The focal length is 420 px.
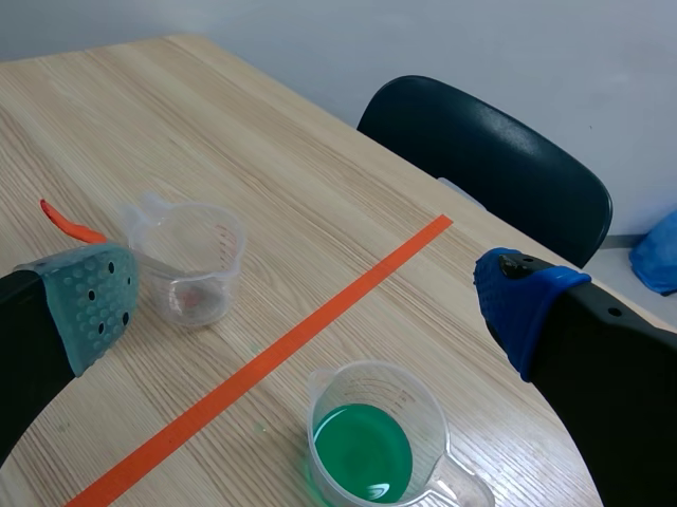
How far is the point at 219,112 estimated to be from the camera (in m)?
0.649

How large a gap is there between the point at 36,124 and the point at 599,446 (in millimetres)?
695

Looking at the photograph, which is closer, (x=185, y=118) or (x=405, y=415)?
(x=405, y=415)

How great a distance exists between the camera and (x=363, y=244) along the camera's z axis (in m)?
0.502

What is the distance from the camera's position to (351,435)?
0.329 m

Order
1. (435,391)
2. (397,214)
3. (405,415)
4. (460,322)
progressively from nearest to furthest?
(405,415)
(435,391)
(460,322)
(397,214)

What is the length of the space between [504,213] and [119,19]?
2.573ft

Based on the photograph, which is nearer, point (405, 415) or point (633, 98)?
point (405, 415)

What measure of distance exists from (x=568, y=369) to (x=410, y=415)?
251 mm

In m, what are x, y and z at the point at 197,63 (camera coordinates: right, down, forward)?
(-0.269, -0.341, 0.747)

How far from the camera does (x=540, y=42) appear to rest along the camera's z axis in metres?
1.004

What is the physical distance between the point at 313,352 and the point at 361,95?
0.769 m

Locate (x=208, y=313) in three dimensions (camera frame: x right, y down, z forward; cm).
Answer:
(-12.7, 5.8, 38.6)

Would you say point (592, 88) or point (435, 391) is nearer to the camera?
point (435, 391)

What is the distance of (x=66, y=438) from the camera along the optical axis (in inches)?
11.96

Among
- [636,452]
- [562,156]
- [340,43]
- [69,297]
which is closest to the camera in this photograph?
[636,452]

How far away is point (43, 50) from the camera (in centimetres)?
77.4

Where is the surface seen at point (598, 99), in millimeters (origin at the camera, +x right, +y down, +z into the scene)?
(728, -436, 1175)

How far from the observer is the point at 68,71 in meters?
0.653

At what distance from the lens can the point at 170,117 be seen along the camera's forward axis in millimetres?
615

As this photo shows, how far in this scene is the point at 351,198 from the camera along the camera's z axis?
559 millimetres

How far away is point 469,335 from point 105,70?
0.699 metres

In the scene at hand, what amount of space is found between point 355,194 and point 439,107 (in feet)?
0.791
